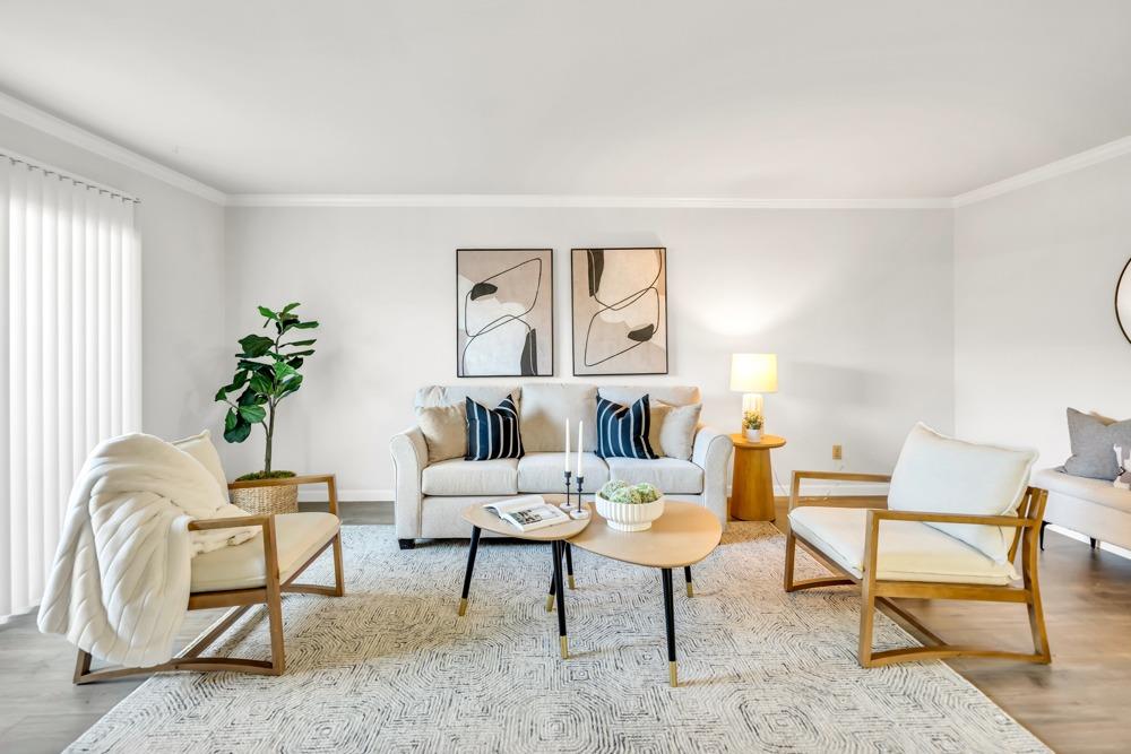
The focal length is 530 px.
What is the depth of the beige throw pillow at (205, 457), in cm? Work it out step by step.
Opposite edges: (174, 441), (228, 499)
Physical span ≈ 37.5 cm
Apparent span = √((228 - 174)² + (499 - 441)²) = 79 px
Depth = focal length · physical span / apparent span = 530 · 37.5 / 79 = 251.6 cm
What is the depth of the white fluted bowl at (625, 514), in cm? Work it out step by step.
Opposite edges: (595, 505), (664, 510)
Physical span ≈ 30.3 cm
Apparent span = √((664 - 595)² + (510 - 505)²) = 69 px
Depth = focal length · physical span / apparent span = 530 · 30.3 / 69 = 232.7 cm
